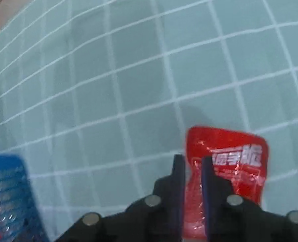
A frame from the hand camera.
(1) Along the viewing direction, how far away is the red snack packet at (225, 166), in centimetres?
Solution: 11.9 centimetres
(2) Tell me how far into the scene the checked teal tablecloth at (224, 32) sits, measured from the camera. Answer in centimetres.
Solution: 13.9 centimetres
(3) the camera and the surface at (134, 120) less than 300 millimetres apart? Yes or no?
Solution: Yes
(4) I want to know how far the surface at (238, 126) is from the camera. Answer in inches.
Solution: 5.3 inches
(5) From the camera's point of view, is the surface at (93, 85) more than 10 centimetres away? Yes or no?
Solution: Yes
